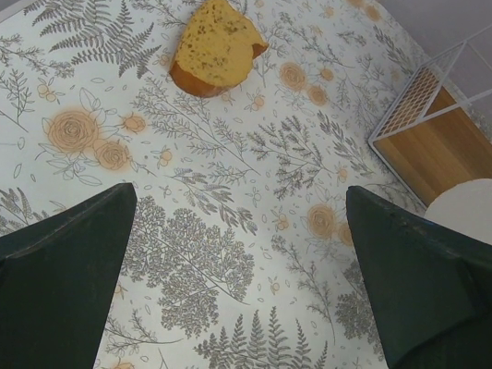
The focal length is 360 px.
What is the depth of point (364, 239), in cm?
12.8
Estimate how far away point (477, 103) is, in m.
0.60
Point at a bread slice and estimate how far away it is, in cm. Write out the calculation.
Pixel: (220, 44)
Edges: (185, 31), (247, 75)
Size in pixels = sqrt((247 - 185)^2 + (75 - 31)^2) = 76 px
Physical size: about 8.1 cm
Depth = focal length * physical size / size in pixels = 360 * 8.1 / 76 = 38.4 cm
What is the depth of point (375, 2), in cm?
57.3
